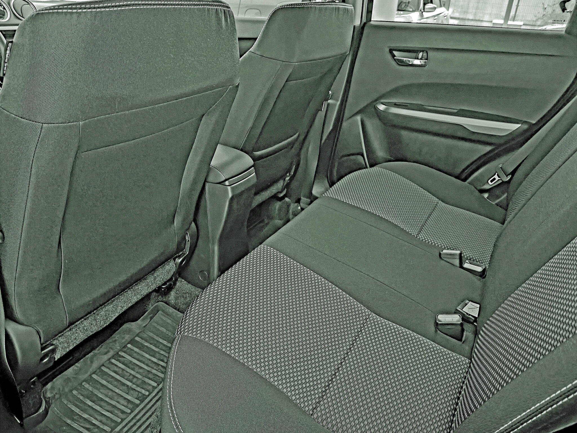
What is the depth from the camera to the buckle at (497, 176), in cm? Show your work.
Edge pixels: (502, 164), (490, 185)
Physical size across the line of sight ≈ 8.4 cm
Apparent size = √((502 − 490)² + (185 − 164)²) = 24 px
Focal length ≈ 430 px
Distance from the camera = focal length × physical size / apparent size = 430 × 8.4 / 24 = 150.5 cm
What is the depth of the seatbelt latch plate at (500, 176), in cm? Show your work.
Edge pixels: (502, 164), (490, 185)
Physical size across the line of sight ≈ 8.4 cm
Apparent size = √((502 − 490)² + (185 − 164)²) = 24 px
Distance from the camera = focal length × physical size / apparent size = 430 × 8.4 / 24 = 150.5 cm
